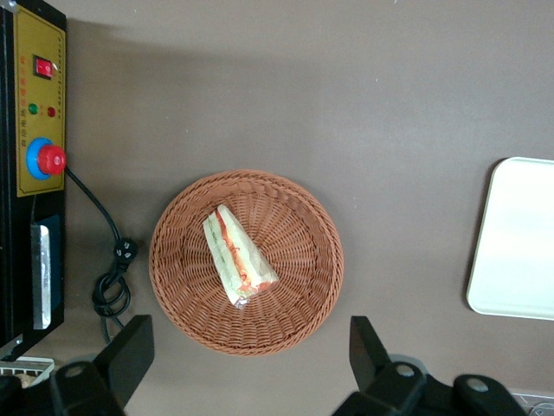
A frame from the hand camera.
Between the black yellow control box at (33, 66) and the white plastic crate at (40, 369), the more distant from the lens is the white plastic crate.
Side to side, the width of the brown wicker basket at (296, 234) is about 30 centimetres.
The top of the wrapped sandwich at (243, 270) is 13 centimetres above the table.
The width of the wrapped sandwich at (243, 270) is 6 centimetres.
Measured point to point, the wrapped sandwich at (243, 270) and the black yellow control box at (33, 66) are 38 centimetres apart.
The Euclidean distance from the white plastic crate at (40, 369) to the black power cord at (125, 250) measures 28 centimetres.
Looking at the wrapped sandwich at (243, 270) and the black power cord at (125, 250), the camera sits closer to the wrapped sandwich.
